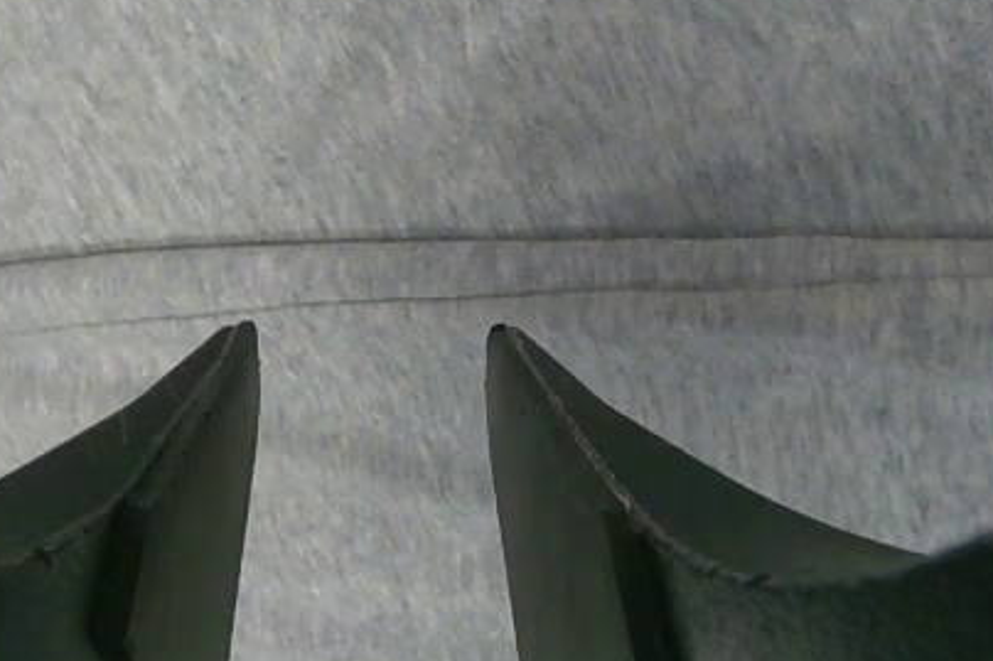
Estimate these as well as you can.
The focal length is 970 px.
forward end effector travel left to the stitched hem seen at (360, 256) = 4 cm
